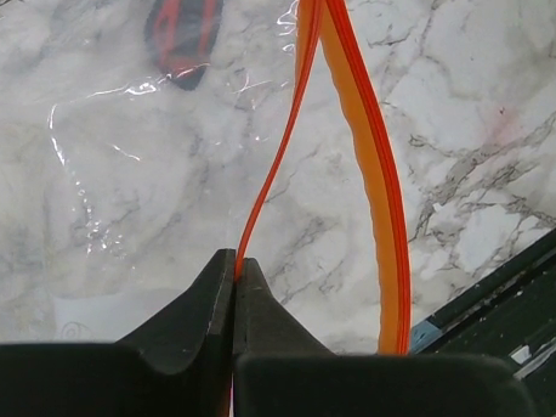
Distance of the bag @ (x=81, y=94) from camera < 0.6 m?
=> yes
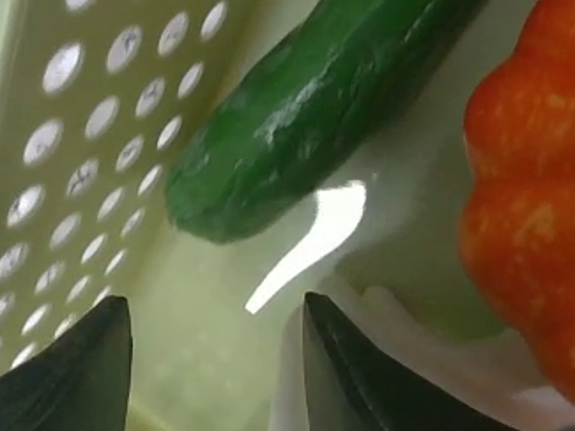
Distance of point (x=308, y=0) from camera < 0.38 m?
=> yes
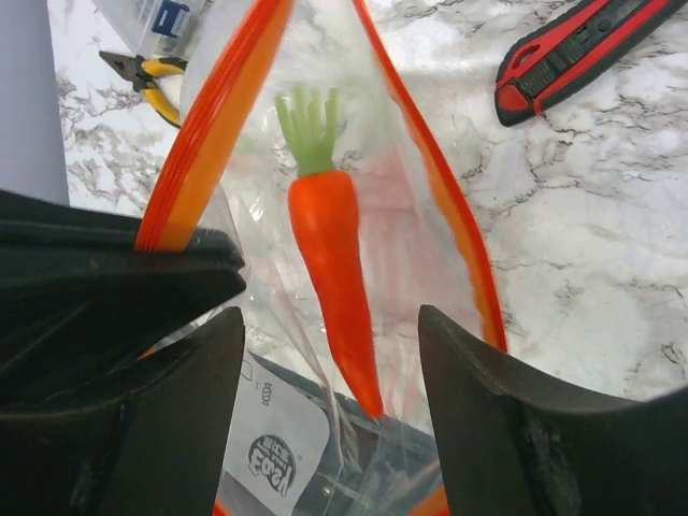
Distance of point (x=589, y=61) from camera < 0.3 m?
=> yes
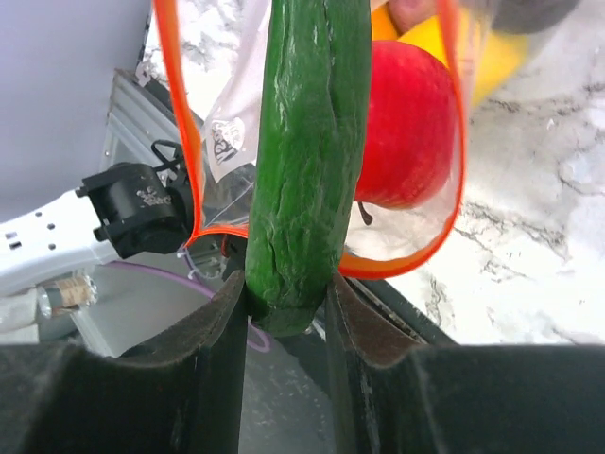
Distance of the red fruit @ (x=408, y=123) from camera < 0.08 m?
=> no
